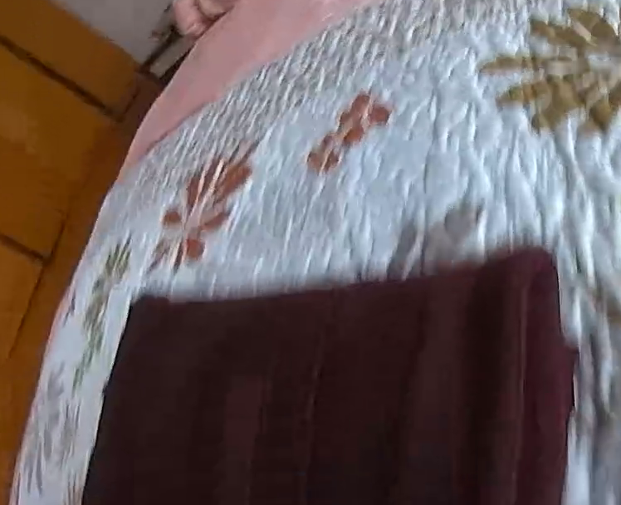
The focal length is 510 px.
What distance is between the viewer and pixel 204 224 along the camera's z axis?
484mm

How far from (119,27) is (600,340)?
102.22 inches

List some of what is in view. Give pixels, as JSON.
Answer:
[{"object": "pants", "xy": [341, 470]}]

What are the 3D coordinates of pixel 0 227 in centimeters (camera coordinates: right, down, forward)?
(-117.5, -17.3, 167.7)

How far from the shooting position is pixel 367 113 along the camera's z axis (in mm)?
380

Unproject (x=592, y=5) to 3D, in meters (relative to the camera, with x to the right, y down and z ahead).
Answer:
(0.175, -0.186, 0.287)

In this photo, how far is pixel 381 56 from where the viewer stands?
0.42 metres

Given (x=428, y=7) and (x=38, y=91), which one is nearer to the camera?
(x=428, y=7)

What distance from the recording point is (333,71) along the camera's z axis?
476mm

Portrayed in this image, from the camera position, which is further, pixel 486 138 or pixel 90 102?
pixel 90 102

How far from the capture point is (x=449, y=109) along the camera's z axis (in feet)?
1.04

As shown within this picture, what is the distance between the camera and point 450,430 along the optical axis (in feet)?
0.59

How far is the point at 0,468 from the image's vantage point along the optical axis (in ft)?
4.66

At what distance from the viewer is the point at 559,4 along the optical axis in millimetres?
309

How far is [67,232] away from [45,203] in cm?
15.6

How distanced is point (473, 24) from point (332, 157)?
0.15m

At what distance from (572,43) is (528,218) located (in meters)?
0.14
